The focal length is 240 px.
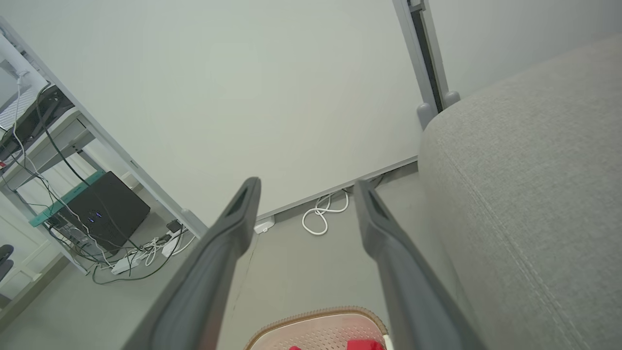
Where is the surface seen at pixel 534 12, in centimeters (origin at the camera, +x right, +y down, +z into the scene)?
(54.3, -38.8, 53.4)

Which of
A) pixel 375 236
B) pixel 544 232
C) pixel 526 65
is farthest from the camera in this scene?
pixel 526 65

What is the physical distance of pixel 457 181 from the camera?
29.7 cm

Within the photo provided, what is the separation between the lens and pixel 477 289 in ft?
0.834

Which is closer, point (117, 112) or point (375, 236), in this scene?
point (375, 236)

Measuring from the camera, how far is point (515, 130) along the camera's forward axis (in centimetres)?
27.1

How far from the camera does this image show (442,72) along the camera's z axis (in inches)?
24.77

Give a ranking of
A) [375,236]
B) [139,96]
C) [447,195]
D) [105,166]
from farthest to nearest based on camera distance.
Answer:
[105,166]
[139,96]
[447,195]
[375,236]

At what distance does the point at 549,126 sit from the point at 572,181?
0.083 metres

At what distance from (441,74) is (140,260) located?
169.7 cm

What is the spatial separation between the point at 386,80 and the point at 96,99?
884mm

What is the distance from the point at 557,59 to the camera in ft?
1.153

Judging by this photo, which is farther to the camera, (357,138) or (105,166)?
(105,166)

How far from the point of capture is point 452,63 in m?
0.615

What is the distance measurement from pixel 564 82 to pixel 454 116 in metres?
0.133

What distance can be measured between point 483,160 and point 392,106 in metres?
0.451

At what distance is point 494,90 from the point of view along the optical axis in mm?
365

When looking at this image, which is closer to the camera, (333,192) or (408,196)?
(408,196)

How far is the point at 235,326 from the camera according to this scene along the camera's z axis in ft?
2.283

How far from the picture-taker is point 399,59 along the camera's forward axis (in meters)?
0.619

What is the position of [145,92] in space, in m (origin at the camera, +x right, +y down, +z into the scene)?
(-0.495, -0.244, 0.704)

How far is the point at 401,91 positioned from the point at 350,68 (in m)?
0.160

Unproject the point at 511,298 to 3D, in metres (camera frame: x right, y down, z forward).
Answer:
(0.171, 0.106, 0.192)
